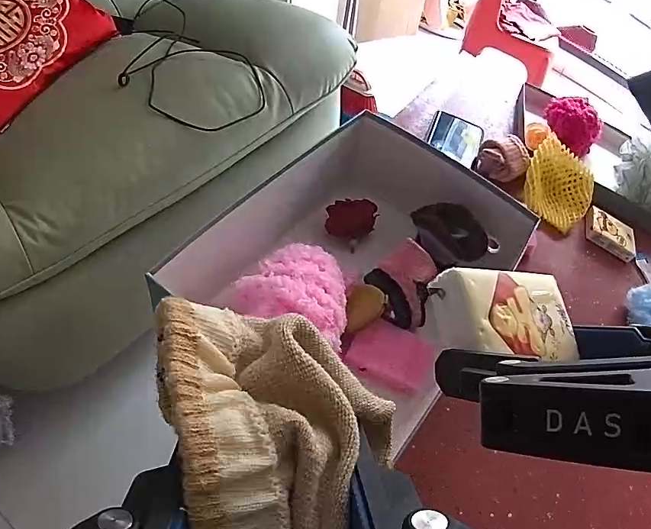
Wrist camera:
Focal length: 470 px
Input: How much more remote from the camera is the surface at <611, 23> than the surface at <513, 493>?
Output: About 163.6cm.
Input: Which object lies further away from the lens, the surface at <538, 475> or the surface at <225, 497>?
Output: The surface at <538, 475>, it's more distant.
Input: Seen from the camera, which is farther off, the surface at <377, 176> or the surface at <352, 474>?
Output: The surface at <377, 176> is further.
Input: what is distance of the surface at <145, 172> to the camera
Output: It's 67.5cm away.
